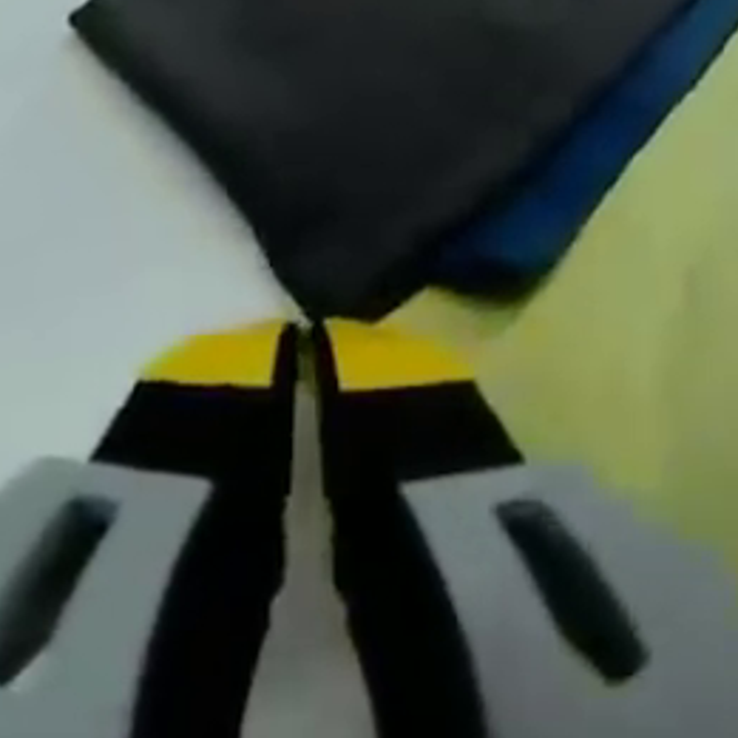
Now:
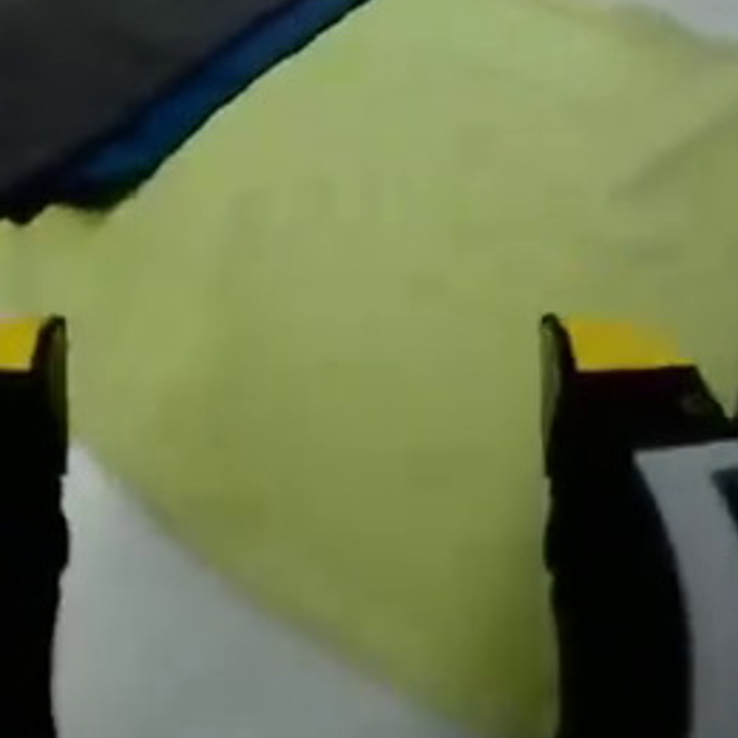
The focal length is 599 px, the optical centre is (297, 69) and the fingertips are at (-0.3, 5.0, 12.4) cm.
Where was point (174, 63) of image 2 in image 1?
[578, 79]
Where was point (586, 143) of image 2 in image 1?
out of view
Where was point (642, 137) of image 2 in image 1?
out of view
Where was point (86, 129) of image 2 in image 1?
[493, 161]
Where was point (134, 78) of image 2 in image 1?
[531, 91]
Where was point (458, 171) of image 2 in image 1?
out of view
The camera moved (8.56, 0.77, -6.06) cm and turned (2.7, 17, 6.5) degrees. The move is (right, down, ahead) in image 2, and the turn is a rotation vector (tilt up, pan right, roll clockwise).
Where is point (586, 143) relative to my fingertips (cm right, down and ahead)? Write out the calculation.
Match in image 1: out of view, so can't triangulate
Depth by eye ≈ 24.2 cm
Right of the camera ≈ 12.8 cm
Down from the camera ≈ 3.3 cm
From the fingertips = (right, down, depth) - fingertips = (12.8, 3.3, 24.2) - (-0.3, 5.0, 12.4) = (13.1, -1.7, 11.8) cm
Between the fingers? no
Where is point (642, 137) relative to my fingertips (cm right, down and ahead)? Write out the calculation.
Match in image 1: out of view, so can't triangulate
Depth by eye ≈ 24.6 cm
Right of the camera ≈ 16.2 cm
Down from the camera ≈ 3.2 cm
From the fingertips = (right, down, depth) - fingertips = (16.2, 3.2, 24.6) - (-0.3, 5.0, 12.4) = (16.5, -1.8, 12.2) cm
Between the fingers? no
